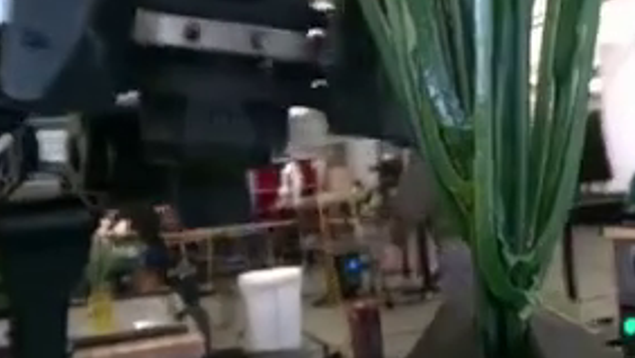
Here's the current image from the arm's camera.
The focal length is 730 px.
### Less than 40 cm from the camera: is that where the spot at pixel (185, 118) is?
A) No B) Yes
B)

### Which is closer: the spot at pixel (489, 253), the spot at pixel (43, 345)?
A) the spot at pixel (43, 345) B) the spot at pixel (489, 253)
B)

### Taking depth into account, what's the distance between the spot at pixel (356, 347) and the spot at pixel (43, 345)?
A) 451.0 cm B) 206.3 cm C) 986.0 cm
A)

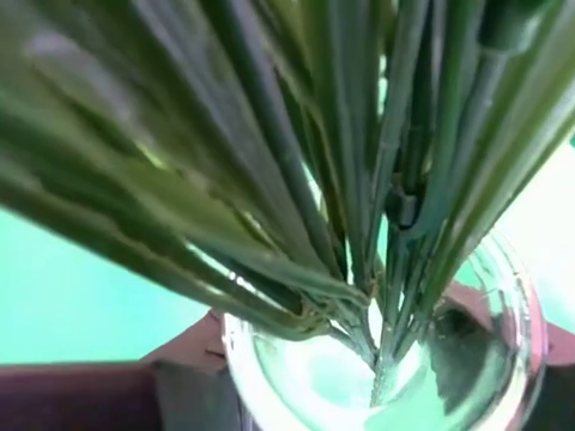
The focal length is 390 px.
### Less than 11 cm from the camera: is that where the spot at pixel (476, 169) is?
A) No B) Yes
B)

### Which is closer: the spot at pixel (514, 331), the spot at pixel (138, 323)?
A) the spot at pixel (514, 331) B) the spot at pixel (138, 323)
A)

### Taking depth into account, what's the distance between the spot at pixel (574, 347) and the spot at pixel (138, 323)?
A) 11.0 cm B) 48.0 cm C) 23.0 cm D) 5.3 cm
C)

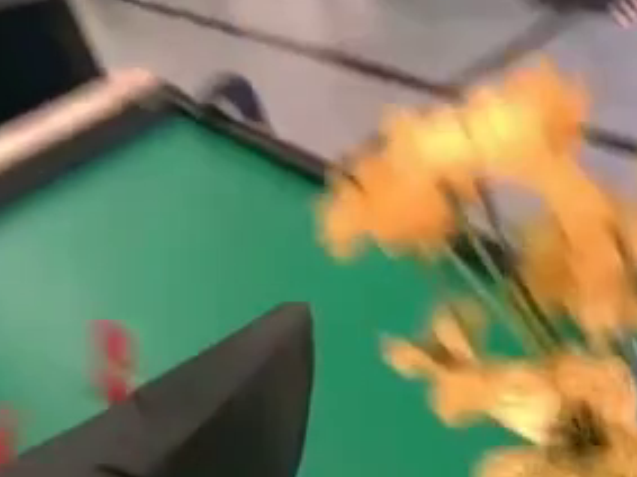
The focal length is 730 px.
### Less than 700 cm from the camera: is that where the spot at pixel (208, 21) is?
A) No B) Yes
B)

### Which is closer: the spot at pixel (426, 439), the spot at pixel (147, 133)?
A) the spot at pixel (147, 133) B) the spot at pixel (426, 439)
B)

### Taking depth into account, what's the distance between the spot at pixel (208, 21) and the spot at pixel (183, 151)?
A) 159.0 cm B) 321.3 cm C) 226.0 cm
B)

